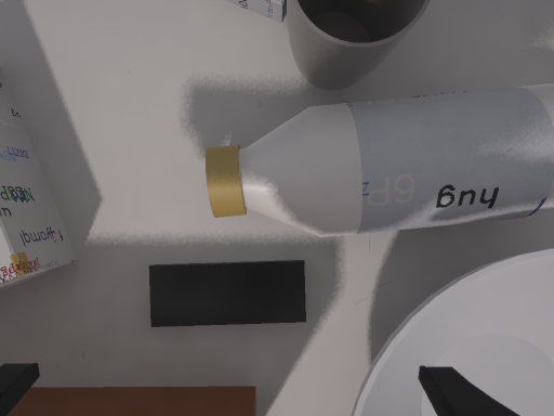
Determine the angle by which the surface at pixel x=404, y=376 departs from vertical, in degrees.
48 degrees

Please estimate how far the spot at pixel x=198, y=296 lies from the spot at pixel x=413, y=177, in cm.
11.4 cm

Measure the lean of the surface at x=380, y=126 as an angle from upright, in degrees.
61 degrees

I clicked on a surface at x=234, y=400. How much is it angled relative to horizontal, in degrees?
90 degrees

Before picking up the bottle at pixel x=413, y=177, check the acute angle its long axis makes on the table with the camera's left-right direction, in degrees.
5 degrees

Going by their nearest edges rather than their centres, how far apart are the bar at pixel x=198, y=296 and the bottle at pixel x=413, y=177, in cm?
2.0 cm

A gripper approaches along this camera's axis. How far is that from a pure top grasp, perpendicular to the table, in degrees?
0 degrees

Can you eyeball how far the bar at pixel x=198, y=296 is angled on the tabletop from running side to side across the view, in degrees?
2 degrees

